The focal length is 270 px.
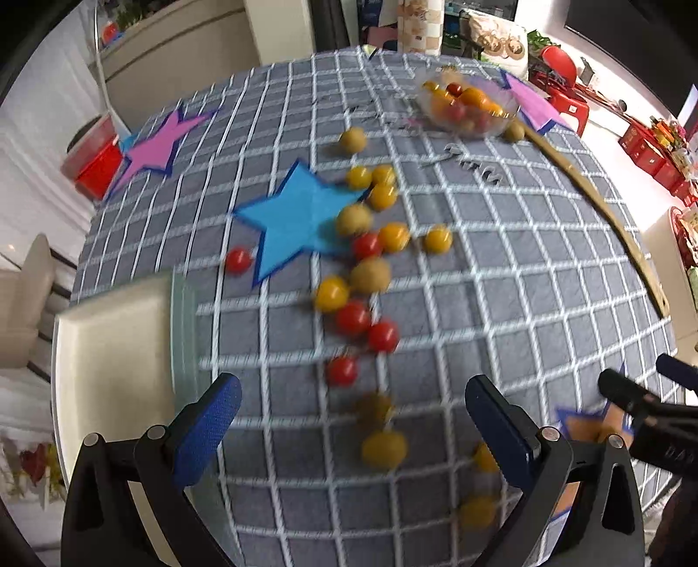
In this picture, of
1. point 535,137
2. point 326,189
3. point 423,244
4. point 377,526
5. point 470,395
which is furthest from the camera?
point 535,137

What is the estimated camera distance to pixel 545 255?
0.19 meters

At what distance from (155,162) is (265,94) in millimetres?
194

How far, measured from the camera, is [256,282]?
19.6cm

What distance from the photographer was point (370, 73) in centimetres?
31.7

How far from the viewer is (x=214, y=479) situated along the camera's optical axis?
5.54 inches

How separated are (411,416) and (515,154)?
0.30 meters

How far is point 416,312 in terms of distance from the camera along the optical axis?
18.1cm

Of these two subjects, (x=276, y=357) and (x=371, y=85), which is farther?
(x=371, y=85)

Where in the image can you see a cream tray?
(118, 349)

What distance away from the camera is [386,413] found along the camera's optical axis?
159 millimetres

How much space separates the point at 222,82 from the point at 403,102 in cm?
36.0

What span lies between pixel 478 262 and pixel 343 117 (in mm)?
225

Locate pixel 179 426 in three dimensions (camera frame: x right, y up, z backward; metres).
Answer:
(-0.055, -0.041, -0.066)

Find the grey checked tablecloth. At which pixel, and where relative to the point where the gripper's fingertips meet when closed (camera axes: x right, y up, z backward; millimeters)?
(502, 279), offset (117, 49, -55)

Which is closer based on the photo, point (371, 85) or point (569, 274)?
point (569, 274)

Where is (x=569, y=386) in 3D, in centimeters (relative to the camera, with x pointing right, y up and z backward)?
(17.1, -7.0, -15.1)

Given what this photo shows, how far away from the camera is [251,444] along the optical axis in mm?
154

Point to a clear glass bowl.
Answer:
[469,107]

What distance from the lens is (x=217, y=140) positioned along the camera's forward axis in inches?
10.77
